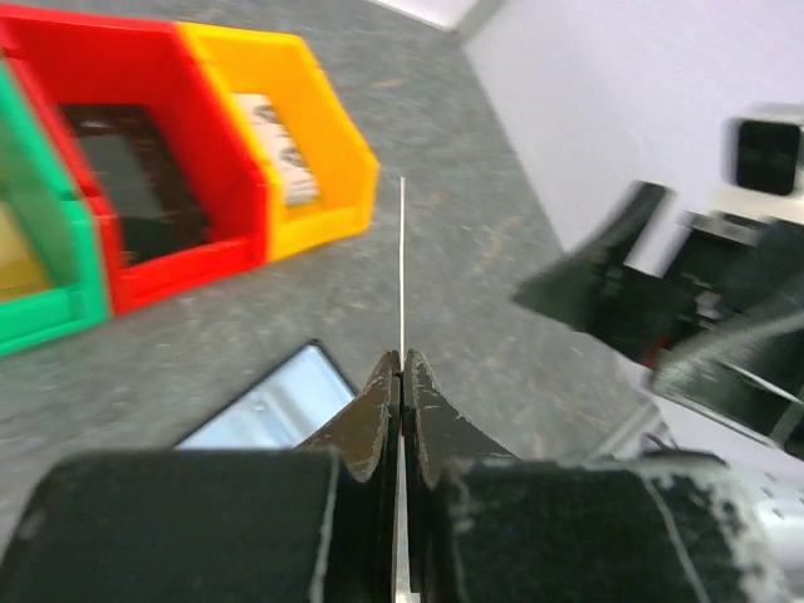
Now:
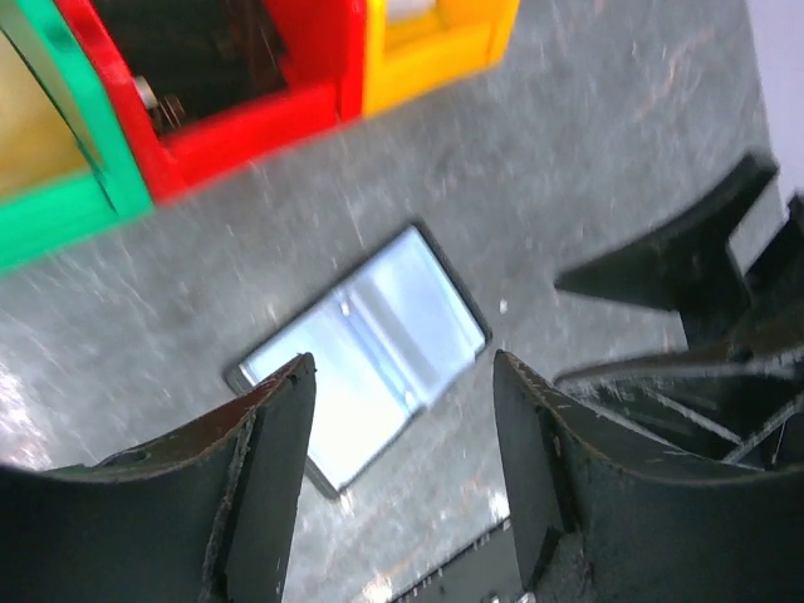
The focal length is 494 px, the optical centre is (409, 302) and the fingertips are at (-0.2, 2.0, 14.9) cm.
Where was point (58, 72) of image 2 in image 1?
[58, 219]
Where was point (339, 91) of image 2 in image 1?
[251, 242]
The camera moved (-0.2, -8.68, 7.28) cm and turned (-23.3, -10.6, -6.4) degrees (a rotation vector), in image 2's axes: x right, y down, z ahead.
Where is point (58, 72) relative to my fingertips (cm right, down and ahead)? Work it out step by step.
Same point in image 1: (58, 219)
Lens distortion: small
Without the rotation = (58, 219) rotated by (23.3, 10.6, 6.4) degrees = (157, -32)
Parallax in y = -32 - 72 = -104 px
Pixels from centre = -32 - 302 = -334 px
Depth = (focal length · move down - pixels from centre · move ahead) / parallax = (494 · (-8.68) - (-334) · 7.28) / (-104) = (-4287.92 - (-2431.52)) / (-104) = -1856.4 / (-104) = 17.9 cm
Right of the camera ≈ -12.9 cm
Down from the camera ≈ -8.5 cm
From the fingertips = (right, down, depth) - fingertips = (-12.9, -8.5, 17.9) - (-0.2, 2.0, 14.9) = (-12.7, -10.5, 3.0) cm
Between the fingers? no
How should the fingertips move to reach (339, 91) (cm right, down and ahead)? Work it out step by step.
Same point in image 1: (251, 242)
Lens distortion: small
Without the rotation = (251, 242) rotated by (23.3, 10.6, 6.4) degrees = (353, 7)
Parallax in y = 7 - 91 = -84 px
Pixels from centre = 7 - 302 = -295 px
Depth = (focal length · move down - pixels from centre · move ahead) / parallax = (494 · (-8.68) - (-295) · 7.28) / (-84) = (-4287.92 - (-2147.6)) / (-84) = -2140.32 / (-84) = 25.5 cm
Right of the camera = (x - centre x) · depth / focal length = (339 - 409) · 25.5 / 494 = -3.6 cm
Down from the camera = (y - centre y) · depth / focal length = (91 - 302) · 25.5 / 494 = -10.9 cm
From the fingertips = (right, down, depth) - fingertips = (-3.6, -10.9, 25.5) - (-0.2, 2.0, 14.9) = (-3.4, -12.9, 10.6) cm
Between the fingers? no
